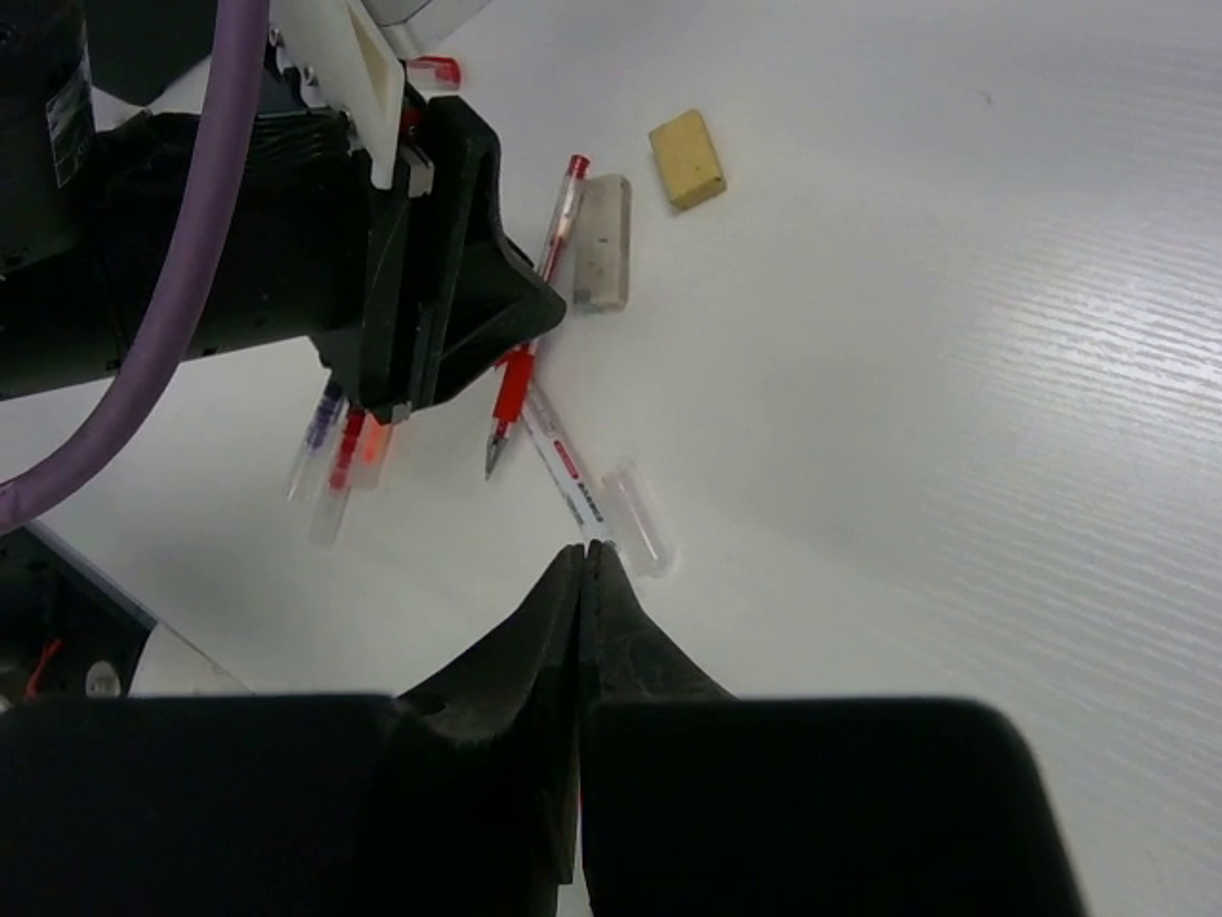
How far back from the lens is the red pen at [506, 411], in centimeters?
Approximately 31.5 cm.
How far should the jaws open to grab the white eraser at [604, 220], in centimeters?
The white eraser at [604, 220]: about 2.4 cm.
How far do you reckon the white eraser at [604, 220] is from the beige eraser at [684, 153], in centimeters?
The distance is about 4.1 cm.
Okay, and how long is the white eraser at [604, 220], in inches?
I'd say 2.2 in.
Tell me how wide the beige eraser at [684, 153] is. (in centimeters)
Close to 2.2 cm.
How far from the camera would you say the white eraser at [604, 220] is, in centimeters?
I'd estimate 30.9 cm.
